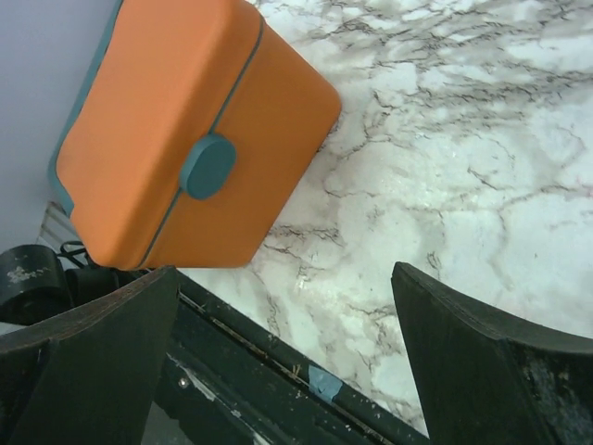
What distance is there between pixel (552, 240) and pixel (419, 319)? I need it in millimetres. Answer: 181 mm
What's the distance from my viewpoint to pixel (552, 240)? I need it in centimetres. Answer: 23.9 cm
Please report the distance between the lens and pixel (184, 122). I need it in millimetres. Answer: 230 mm
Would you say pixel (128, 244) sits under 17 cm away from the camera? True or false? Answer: False
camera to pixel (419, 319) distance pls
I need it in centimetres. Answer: 11.5 cm
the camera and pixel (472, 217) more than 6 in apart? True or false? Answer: True
